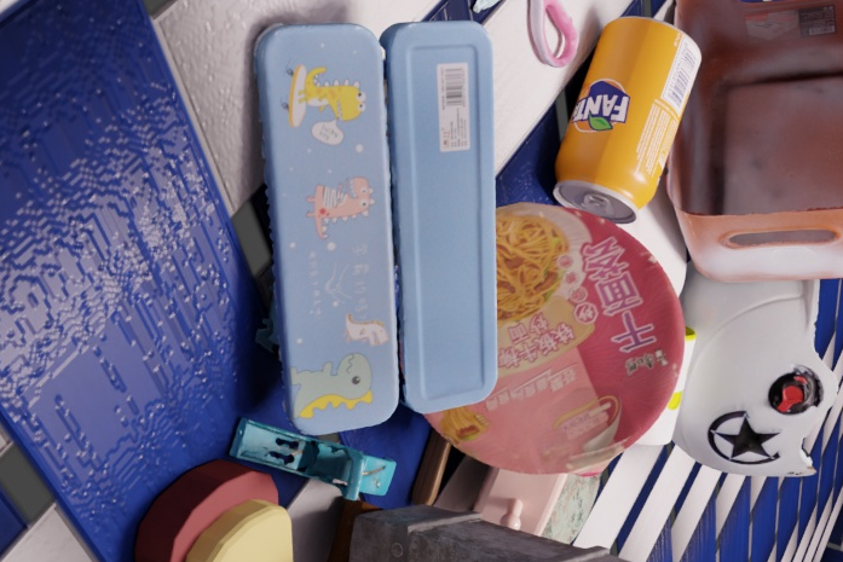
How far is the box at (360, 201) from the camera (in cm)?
57.3
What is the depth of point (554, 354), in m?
0.686
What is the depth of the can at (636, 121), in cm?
84.5
